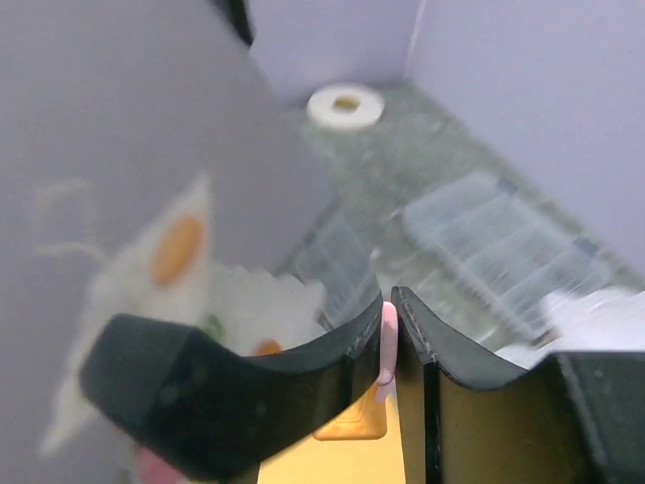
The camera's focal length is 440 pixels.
Operator: For point (432, 278) and point (495, 48), which is farther from the camera?
Robot: Point (495, 48)
Operator: If I'm looking through this camera, how far away is point (371, 56) in millimetres?
Robot: Around 752 mm
Operator: In this picture, how far from the camera is point (503, 133) in millimetres?
Robot: Around 634 mm
Operator: Quick one: how much further out is point (392, 123) than point (586, 75) in millimetres?
Robot: Around 207 mm
Operator: Can you tell how far point (325, 90) is from the camera in millimetres?
Robot: Around 742 mm
Operator: What is the distance between point (371, 56) and point (503, 133), measured point to point in millimetres?
Robot: Around 271 mm
